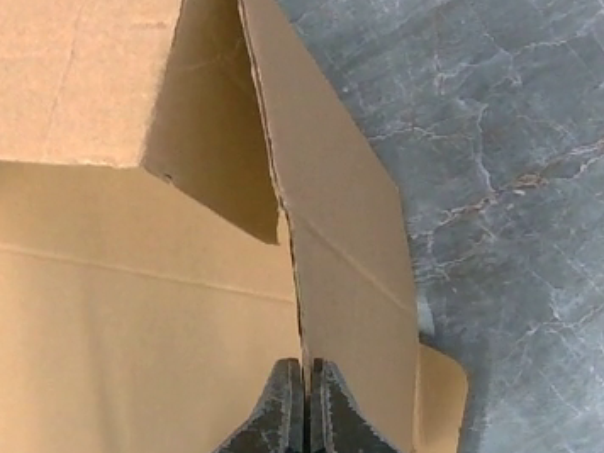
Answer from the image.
Question: How far does the point at (53, 404) lie from the point of view of this shot? I need it in cm.
Answer: 37.0 cm

Question: Tell me by how much the point at (263, 31) is farther from the camera than the point at (350, 418). I need it in cm.
Answer: 5.2 cm

Question: Estimate the camera's range to the point at (387, 192). I need it in cm.
Answer: 26.6 cm

Question: Checking: how far is the point at (419, 202) from my camera right now? I need it in cm.
Answer: 30.8 cm

Question: Distance, the point at (350, 418) to the point at (387, 192)? I need it in cm.
Answer: 16.8 cm

